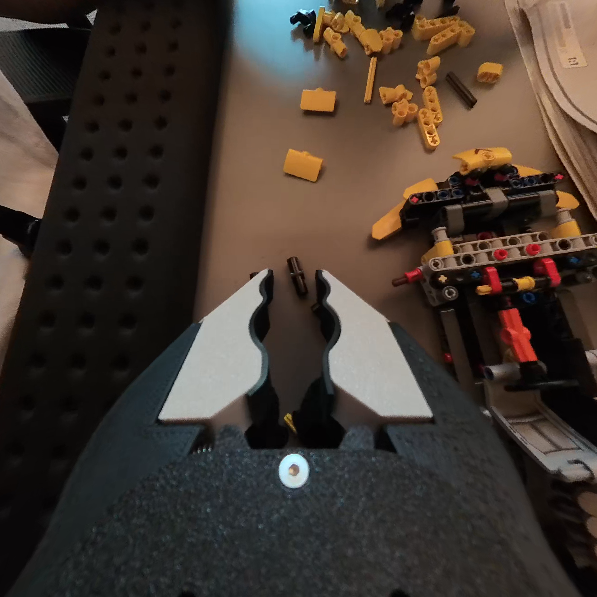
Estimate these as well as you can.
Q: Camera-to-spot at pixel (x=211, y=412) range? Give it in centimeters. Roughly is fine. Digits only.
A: 6
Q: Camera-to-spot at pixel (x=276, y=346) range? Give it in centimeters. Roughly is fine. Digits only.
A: 15
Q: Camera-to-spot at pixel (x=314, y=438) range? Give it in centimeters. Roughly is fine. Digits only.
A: 14
